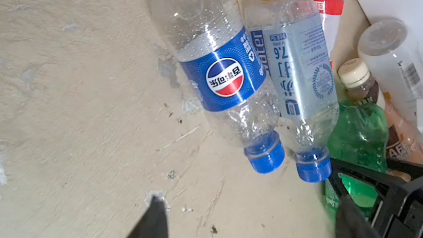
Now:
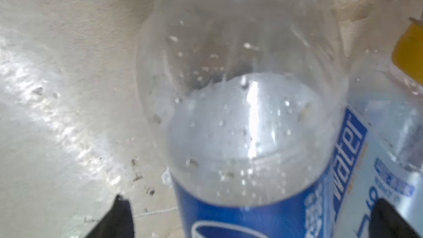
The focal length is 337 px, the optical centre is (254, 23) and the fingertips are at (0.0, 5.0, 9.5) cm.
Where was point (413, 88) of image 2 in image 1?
[268, 0]
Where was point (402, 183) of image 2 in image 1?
[281, 34]
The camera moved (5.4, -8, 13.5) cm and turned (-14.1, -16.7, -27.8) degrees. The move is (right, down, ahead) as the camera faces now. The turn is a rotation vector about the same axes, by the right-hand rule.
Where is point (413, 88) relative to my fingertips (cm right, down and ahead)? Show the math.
In image 1: (268, 0)
Lens distortion: small
With the camera's turn undone = (268, 0) rotated by (14.1, 16.7, 27.8) degrees = (402, -52)
Parallax in y = -52 - 88 = -140 px
Pixels from centre = -52 - 23 = -75 px
Depth = (focal length * move down - pixels from centre * move ahead) / parallax = (337 * (-8) - (-75) * 13.5) / (-140) = (-2696 - (-1012.5)) / (-140) = -1683.5 / (-140) = 12.0 cm
Right of the camera = (x - centre x) * depth / focal length = (413 - 254) * 12.0 / 337 = 5.7 cm
Down from the camera = (y - centre y) * depth / focal length = (88 - 23) * 12.0 / 337 = 2.3 cm
From the fingertips = (right, down, depth) - fingertips = (5.7, 2.3, 12.0) - (0.0, 5.0, 9.5) = (5.7, -2.7, 2.5) cm
If I closed now, would that point be between the fingertips? no
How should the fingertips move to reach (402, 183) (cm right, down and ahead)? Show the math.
In image 1: (281, 34)
Lens distortion: small
With the camera's turn undone = (281, 34) rotated by (14.1, 16.7, 27.8) degrees = (395, -12)
Parallax in y = -12 - 183 = -195 px
Pixels from centre = -12 - 23 = -35 px
Depth = (focal length * move down - pixels from centre * move ahead) / parallax = (337 * (-8) - (-35) * 13.5) / (-195) = (-2696 - (-472.5)) / (-195) = -2223.5 / (-195) = 11.4 cm
Right of the camera: about 5.0 cm
Down from the camera: about 5.1 cm
From the fingertips = (right, down, depth) - fingertips = (5.0, 5.1, 11.4) - (0.0, 5.0, 9.5) = (5.0, 0.1, 1.9) cm
If I closed now, would that point be between the fingertips? no
